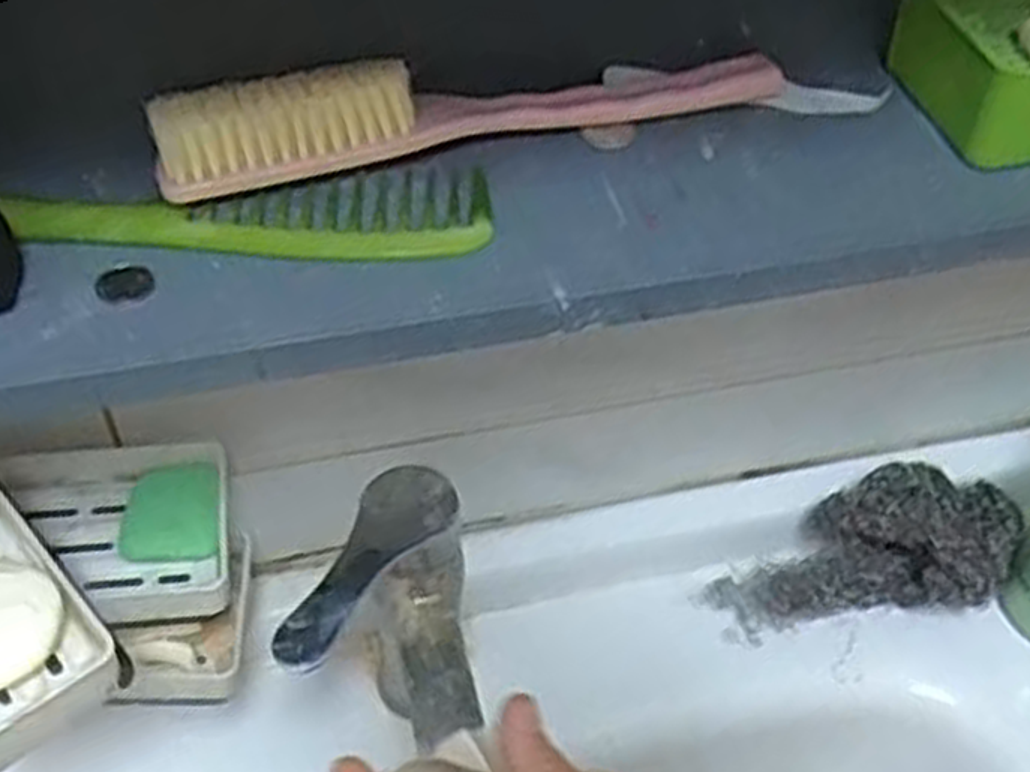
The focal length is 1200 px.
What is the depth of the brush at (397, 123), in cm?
42.8
